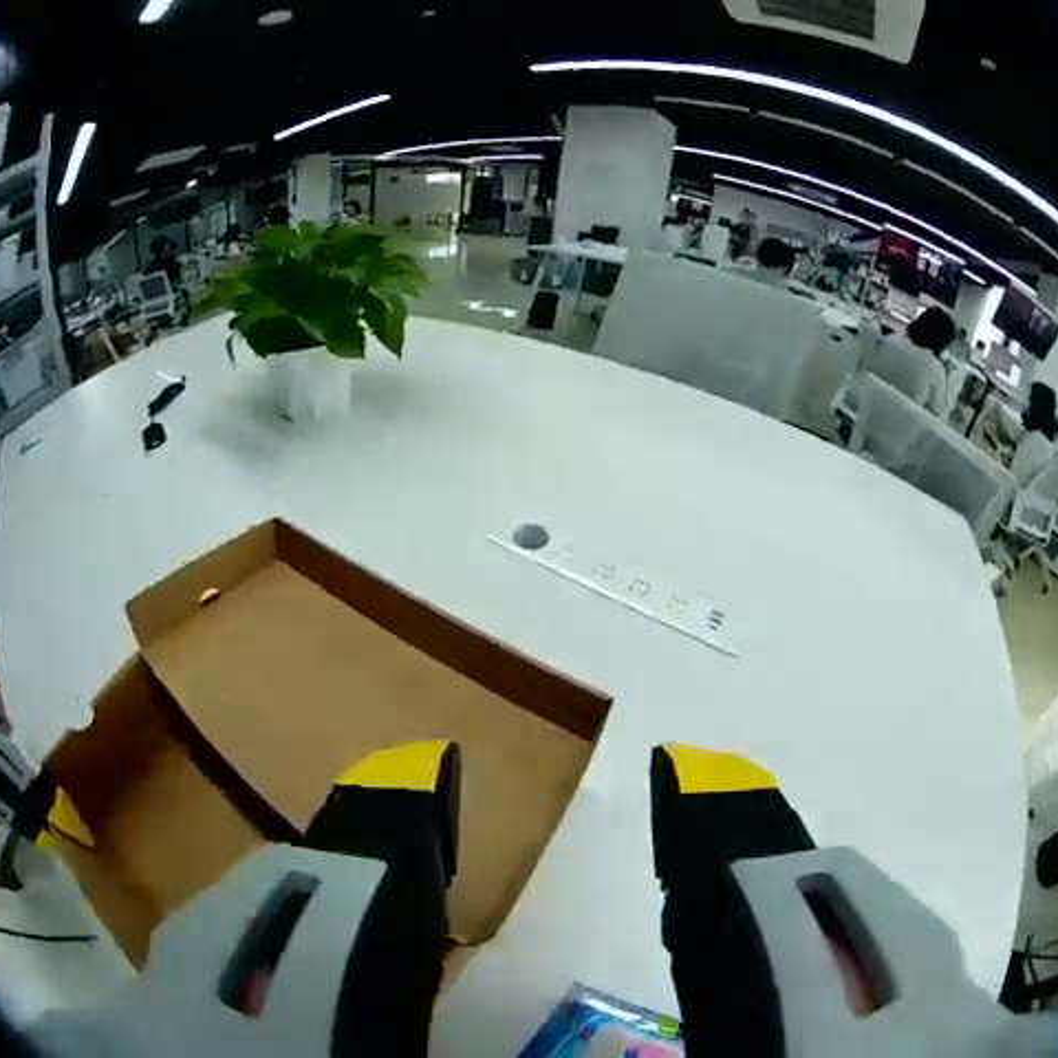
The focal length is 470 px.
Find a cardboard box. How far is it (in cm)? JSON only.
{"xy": [285, 662], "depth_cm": 26.8}
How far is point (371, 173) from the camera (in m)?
4.769
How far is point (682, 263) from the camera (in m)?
0.865
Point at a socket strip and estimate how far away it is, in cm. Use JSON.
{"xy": [695, 616], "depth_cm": 43.6}
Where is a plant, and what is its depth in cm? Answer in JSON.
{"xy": [314, 285], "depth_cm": 51.0}
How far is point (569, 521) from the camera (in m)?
0.528
